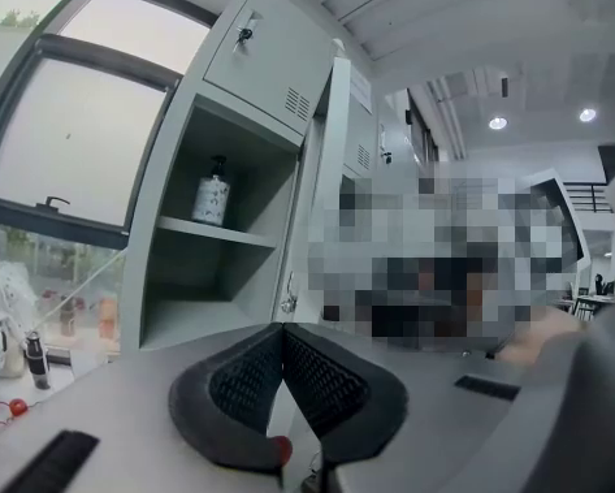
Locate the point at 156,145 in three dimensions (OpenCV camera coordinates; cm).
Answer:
(-21.3, -14.3, 20.8)

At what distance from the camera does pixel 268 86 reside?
32.3 centimetres

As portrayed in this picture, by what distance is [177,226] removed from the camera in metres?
0.269

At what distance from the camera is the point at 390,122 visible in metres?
0.745

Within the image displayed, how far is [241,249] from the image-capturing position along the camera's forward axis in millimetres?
560

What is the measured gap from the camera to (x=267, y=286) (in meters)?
0.457

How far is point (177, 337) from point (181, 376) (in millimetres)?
314

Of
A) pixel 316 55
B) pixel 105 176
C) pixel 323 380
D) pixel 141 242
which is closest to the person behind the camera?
pixel 323 380

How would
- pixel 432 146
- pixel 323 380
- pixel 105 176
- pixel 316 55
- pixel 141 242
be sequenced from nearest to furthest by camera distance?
1. pixel 323 380
2. pixel 141 242
3. pixel 316 55
4. pixel 105 176
5. pixel 432 146

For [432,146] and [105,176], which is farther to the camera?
[432,146]

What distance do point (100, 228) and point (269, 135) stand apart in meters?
0.859

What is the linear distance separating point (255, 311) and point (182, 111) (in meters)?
0.458

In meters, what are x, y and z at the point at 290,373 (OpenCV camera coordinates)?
(-0.008, 0.072, 0.102)

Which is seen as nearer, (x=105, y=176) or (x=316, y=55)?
(x=316, y=55)

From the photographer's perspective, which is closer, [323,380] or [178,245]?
[323,380]

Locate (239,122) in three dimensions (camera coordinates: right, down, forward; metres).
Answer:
(-0.124, -0.234, 0.314)

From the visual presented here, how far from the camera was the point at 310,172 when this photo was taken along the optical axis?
0.415m

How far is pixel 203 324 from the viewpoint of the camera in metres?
0.374

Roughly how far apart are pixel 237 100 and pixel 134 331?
420 millimetres

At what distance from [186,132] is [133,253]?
0.960ft

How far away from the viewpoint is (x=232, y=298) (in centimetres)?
57.3

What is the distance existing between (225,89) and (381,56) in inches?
75.56

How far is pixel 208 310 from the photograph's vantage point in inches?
18.20
